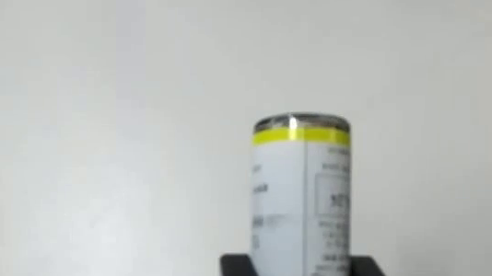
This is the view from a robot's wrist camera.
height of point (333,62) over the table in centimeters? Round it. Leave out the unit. 0
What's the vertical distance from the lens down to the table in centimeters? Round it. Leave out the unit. 34
